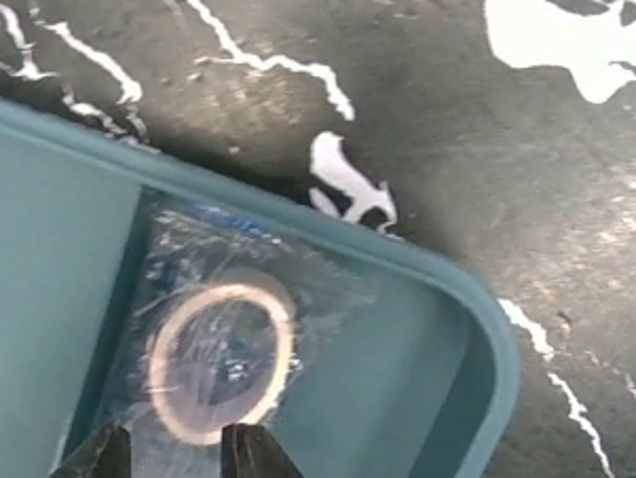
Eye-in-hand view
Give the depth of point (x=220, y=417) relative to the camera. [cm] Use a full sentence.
Looking through the camera, point (x=220, y=417) is about 17 cm away.
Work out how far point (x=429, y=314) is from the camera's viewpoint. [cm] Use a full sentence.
Measured from the camera, point (x=429, y=314) is 18 cm away.
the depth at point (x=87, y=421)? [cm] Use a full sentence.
The distance between the lens and point (x=87, y=421) is 18 cm.
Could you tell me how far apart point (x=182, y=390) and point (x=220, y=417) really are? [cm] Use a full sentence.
The distance separating point (x=182, y=390) and point (x=220, y=417) is roughly 1 cm.
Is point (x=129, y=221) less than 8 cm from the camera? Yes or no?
no
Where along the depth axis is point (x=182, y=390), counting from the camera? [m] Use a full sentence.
Along the camera's viewing axis, point (x=182, y=390) is 0.17 m out.
